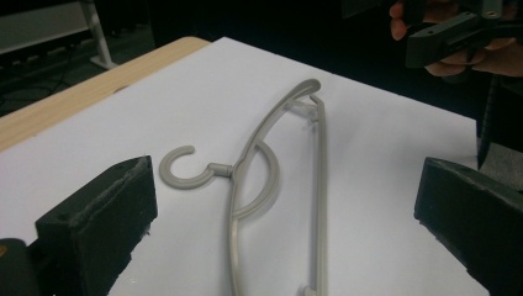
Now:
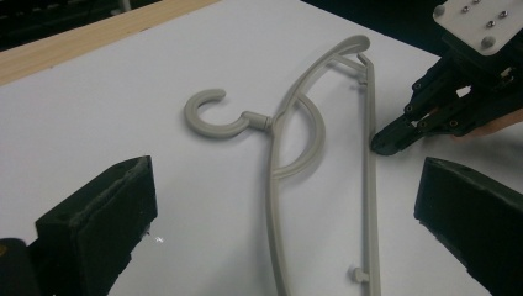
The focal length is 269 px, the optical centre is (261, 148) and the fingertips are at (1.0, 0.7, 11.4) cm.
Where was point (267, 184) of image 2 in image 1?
[228, 223]
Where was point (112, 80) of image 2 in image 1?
[92, 143]
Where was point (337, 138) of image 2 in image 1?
[292, 175]
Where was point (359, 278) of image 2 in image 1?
[308, 295]
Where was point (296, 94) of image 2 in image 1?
[255, 141]
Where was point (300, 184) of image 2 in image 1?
[258, 220]
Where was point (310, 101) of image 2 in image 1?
[267, 146]
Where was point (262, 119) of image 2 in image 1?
[224, 168]
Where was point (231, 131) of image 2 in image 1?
[199, 181]
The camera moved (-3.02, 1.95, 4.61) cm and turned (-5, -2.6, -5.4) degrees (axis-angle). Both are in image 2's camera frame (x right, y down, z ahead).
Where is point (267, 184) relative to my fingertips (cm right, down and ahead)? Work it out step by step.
Same point in image 1: (228, 223)
Lens distortion: small
Without the rotation = (228, 223) rotated by (5, 2.6, 5.4) degrees = (235, 195)
Shift in x = 235 - 267 = -32 px
Pixels from centre = 235 - 261 = -26 px
Depth = (focal length * move right - pixels from centre * move ahead) / shift = (269 * (-3.02) - (-26) * 4.61) / (-32) = (-812.38 - (-119.86)) / (-32) = -692.52 / (-32) = 21.6 cm
Right of the camera = (x - centre x) * depth / focal length = (267 - 261) * 21.6 / 269 = 0.5 cm
Down from the camera = (y - centre y) * depth / focal length = (184 - 148) * 21.6 / 269 = 2.9 cm
Offset = (right, down, depth) - fingertips = (0.5, 2.9, 21.6) - (1.0, 0.7, 11.4) = (-0.5, 2.2, 10.2) cm
Between the fingers? no
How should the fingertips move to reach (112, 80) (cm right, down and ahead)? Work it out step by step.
Same point in image 1: (92, 143)
Lens distortion: small
Without the rotation = (92, 143) rotated by (5, 2.6, 5.4) degrees = (110, 105)
Shift in y = 105 - 80 = 25 px
Pixels from centre = 105 - 148 = -43 px
Depth = (focal length * move down - pixels from centre * move ahead) / shift = (269 * 1.95 - (-43) * 4.61) / 25 = (524.55 - (-198.23)) / 25 = 722.78 / 25 = 28.9 cm
Right of the camera ≈ -16.2 cm
Down from the camera ≈ -7.3 cm
Offset = (right, down, depth) - fingertips = (-16.2, -7.3, 28.9) - (1.0, 0.7, 11.4) = (-17.2, -8.0, 17.5) cm
Between the fingers? no
